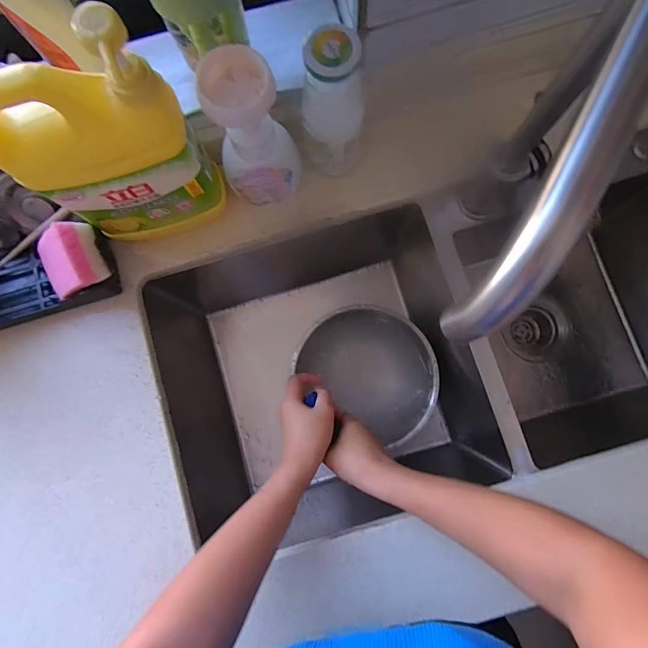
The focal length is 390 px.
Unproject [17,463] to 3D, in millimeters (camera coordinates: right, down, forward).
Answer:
(-359, 163, 458)

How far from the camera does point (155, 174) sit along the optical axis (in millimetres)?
355

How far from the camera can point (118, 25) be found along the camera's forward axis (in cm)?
24.3

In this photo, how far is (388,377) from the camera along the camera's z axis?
24.11 inches

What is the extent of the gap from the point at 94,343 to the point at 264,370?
0.280 meters

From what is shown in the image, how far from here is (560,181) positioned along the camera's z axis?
0.511ft

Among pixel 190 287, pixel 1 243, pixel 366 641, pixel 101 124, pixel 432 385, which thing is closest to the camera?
pixel 366 641

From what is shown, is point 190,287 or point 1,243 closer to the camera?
point 1,243

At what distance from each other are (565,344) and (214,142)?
611mm

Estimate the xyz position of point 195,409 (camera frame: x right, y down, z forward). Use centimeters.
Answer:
(-20.0, 13.2, 60.6)

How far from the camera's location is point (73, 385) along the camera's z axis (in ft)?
1.545

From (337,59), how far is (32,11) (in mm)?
249

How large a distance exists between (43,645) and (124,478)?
7.77 inches

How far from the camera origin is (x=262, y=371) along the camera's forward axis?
2.243ft

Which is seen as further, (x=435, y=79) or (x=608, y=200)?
(x=608, y=200)

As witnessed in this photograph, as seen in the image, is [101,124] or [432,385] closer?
[101,124]

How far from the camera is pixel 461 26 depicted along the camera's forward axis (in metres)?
0.416

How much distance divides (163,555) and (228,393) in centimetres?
26.7

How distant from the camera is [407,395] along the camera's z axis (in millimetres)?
605

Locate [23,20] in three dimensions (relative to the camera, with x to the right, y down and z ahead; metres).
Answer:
(-0.250, -0.252, 0.325)

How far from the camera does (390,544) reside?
425 millimetres

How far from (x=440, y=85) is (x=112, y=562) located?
658 millimetres

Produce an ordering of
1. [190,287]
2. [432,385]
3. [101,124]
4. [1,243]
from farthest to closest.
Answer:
1. [190,287]
2. [432,385]
3. [1,243]
4. [101,124]
